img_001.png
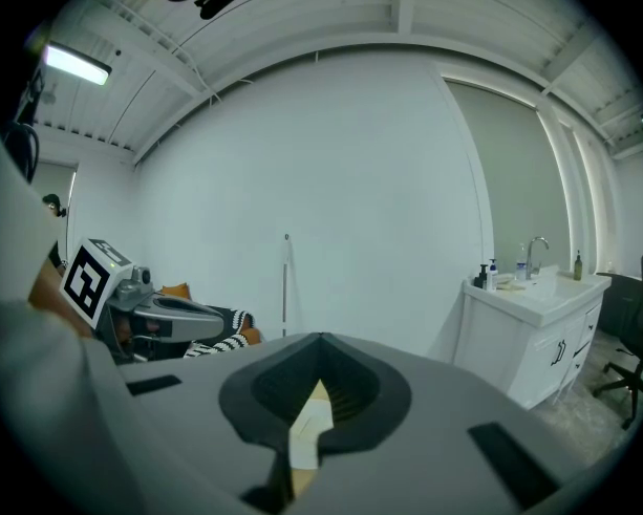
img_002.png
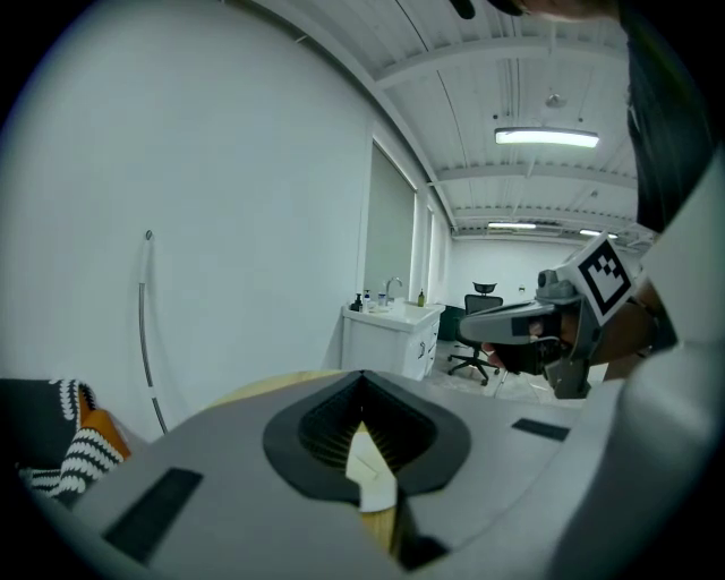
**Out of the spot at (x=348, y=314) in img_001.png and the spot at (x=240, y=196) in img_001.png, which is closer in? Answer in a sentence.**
Comparing how far the spot at (x=348, y=314) in img_001.png and the spot at (x=240, y=196) in img_001.png are from the camera, the nearer is the spot at (x=348, y=314) in img_001.png.

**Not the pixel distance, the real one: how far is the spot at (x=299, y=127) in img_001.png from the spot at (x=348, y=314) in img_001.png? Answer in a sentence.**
The distance separating the spot at (x=299, y=127) in img_001.png and the spot at (x=348, y=314) in img_001.png is roughly 1192 mm.

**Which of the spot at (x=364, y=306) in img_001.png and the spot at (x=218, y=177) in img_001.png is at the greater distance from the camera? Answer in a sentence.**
In terms of distance to the camera, between the spot at (x=364, y=306) in img_001.png and the spot at (x=218, y=177) in img_001.png the larger belongs to the spot at (x=218, y=177) in img_001.png.

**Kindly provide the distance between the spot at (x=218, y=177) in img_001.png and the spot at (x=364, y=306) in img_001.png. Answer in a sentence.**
The spot at (x=218, y=177) in img_001.png and the spot at (x=364, y=306) in img_001.png sit about 1367 mm from each other.

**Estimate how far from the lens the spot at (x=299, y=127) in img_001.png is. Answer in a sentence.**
The camera's distance to the spot at (x=299, y=127) in img_001.png comes out to 852 mm.

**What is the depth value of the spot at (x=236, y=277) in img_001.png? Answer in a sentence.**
From the lens, the spot at (x=236, y=277) in img_001.png is about 1017 mm away.

